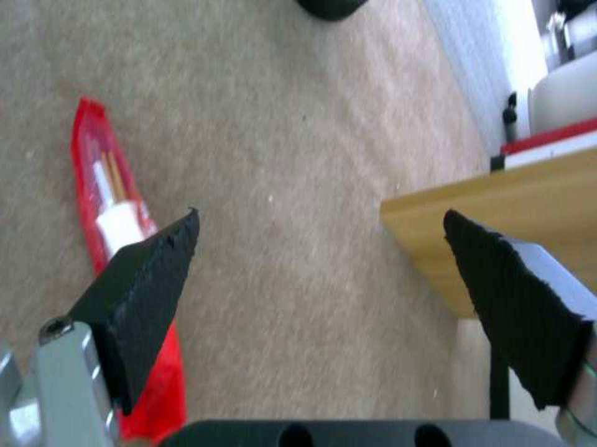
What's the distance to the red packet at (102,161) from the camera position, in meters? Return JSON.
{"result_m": 0.280}

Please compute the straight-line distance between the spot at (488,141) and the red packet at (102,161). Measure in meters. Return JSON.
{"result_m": 1.259}

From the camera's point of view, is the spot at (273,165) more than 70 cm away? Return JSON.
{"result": false}

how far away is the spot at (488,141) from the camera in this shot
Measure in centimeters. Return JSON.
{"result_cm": 114.4}

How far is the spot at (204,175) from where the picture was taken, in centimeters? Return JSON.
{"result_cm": 36.4}

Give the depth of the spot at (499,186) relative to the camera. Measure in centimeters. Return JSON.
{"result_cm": 45.1}

